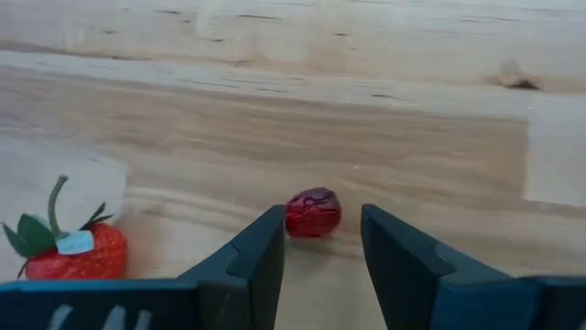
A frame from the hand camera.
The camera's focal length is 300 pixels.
### How big a vertical shift, in the end effector's frame, aims the gripper at the strawberry at <69, 252>? (Unit: inches)
0.4 in down

### For the next grasp on the strawberry at <69, 252>, shift left or shift right?
Left

### how much do we shift the wrist sideways to center the fingers on the dark red berry at <313, 213>
(Unit: inches)
0.2 in to the left

### For this image, determine the depth of the dark red berry at <313, 213>. (Unit: inches)
4.5 in

